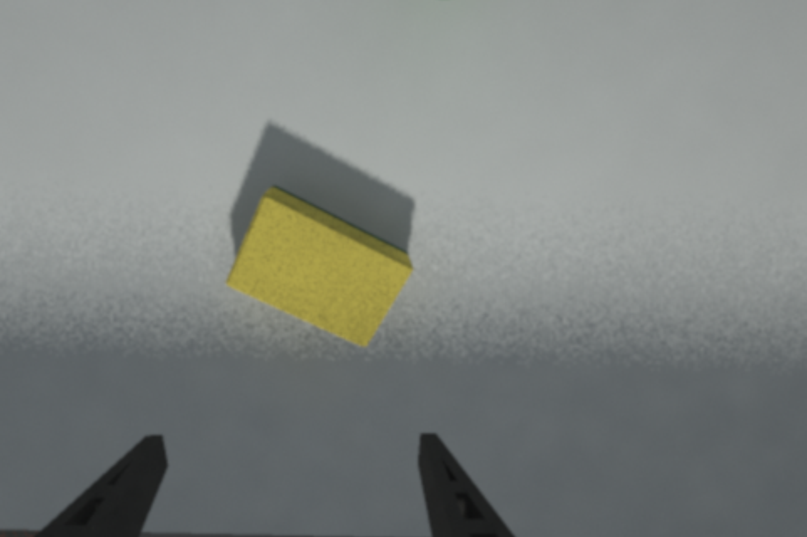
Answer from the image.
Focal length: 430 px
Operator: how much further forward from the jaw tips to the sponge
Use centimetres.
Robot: 15.6
